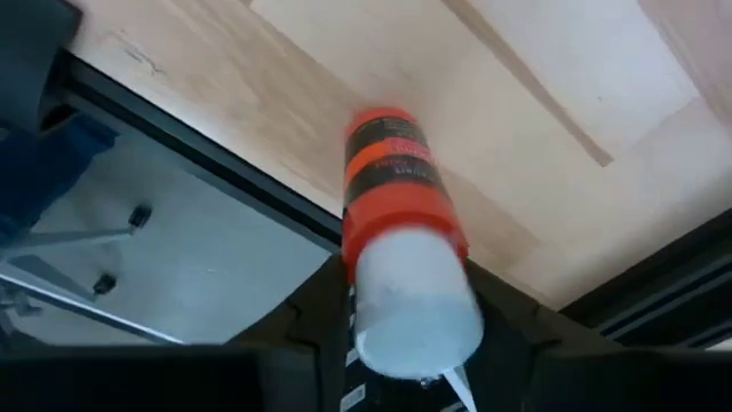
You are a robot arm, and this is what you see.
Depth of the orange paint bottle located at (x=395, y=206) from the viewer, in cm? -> 8.7 centimetres
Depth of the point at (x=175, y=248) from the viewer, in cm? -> 88.1 centimetres
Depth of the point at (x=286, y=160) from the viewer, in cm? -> 16.1 centimetres
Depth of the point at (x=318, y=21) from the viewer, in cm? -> 12.9 centimetres
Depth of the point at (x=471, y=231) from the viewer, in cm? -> 18.5 centimetres
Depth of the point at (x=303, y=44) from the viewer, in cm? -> 13.3 centimetres
